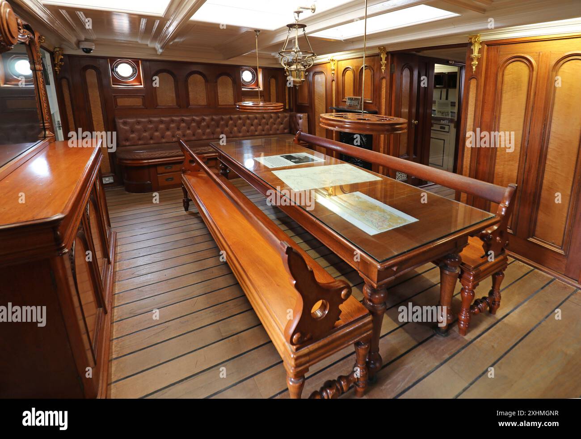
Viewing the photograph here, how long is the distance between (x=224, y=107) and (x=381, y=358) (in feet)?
19.5

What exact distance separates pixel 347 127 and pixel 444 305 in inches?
53.7

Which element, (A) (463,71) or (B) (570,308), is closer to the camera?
(B) (570,308)

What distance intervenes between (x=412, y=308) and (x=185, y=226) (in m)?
2.80

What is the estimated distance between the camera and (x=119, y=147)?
5801 millimetres

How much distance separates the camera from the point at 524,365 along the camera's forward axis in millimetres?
2033

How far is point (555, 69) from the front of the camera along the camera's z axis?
285cm

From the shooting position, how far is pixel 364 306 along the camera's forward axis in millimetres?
1797

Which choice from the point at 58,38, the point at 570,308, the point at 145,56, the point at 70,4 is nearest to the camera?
the point at 570,308

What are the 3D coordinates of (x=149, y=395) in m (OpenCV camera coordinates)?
(-0.78, 0.98, 1.82)

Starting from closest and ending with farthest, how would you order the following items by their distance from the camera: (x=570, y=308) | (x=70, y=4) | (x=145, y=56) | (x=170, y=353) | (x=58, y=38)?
(x=170, y=353) → (x=570, y=308) → (x=70, y=4) → (x=58, y=38) → (x=145, y=56)

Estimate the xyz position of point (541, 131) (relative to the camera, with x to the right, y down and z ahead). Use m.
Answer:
(2.32, -0.81, 3.03)

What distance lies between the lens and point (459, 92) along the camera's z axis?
594 centimetres

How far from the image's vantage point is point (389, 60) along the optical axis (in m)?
4.83

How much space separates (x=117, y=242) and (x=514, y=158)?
4.30 m

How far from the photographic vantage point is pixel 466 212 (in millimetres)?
2135

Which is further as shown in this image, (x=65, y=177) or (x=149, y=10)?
(x=149, y=10)

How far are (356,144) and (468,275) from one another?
3.94 metres

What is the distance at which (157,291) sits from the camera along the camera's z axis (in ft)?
9.11

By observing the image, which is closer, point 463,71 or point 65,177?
point 65,177

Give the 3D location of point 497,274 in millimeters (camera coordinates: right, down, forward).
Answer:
(1522, 404, 2410)

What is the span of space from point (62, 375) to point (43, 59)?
5.14 metres

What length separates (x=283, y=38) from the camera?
3982mm
